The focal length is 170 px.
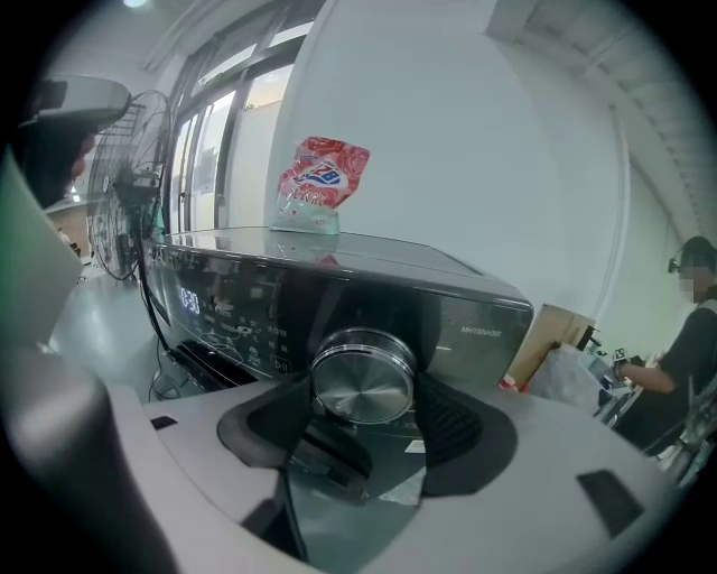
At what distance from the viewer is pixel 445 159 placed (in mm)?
629

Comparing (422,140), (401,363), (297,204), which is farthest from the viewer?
(422,140)

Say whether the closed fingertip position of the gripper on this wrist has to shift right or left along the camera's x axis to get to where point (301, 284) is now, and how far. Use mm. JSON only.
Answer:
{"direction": "left", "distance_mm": 29}

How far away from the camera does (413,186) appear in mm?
710

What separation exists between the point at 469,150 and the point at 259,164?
5.254ft

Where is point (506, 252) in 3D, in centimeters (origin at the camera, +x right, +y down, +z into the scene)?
(72.2, -18.9, 68.5)

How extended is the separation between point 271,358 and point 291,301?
0.165ft

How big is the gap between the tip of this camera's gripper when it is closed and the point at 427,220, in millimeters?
818

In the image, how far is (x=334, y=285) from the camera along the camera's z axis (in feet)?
0.32

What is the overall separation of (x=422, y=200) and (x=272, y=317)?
32.96 inches

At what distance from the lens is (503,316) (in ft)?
0.28

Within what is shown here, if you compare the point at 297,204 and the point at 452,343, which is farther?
the point at 297,204

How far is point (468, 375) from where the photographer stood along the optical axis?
0.11 m

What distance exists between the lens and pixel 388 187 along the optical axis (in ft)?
2.44

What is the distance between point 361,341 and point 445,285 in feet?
0.18

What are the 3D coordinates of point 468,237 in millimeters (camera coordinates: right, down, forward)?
(516, -259, 722)

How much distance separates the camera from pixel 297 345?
0.11m

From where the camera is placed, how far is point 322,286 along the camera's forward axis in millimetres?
98

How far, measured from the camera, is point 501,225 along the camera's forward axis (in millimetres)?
657

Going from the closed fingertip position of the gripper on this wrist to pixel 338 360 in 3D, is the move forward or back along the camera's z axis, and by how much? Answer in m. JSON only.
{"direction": "back", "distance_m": 0.021}

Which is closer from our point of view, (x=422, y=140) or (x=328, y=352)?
(x=328, y=352)

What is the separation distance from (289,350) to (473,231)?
2.946ft

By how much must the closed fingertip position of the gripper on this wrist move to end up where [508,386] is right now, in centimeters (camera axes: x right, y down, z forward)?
(64.8, 36.5, 44.2)

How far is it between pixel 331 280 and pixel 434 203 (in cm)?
82.2

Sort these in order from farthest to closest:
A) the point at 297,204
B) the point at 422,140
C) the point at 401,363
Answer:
the point at 422,140, the point at 297,204, the point at 401,363

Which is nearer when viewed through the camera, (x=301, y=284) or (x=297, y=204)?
(x=301, y=284)

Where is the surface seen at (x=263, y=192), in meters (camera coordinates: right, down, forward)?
(-0.856, -0.864, 1.252)
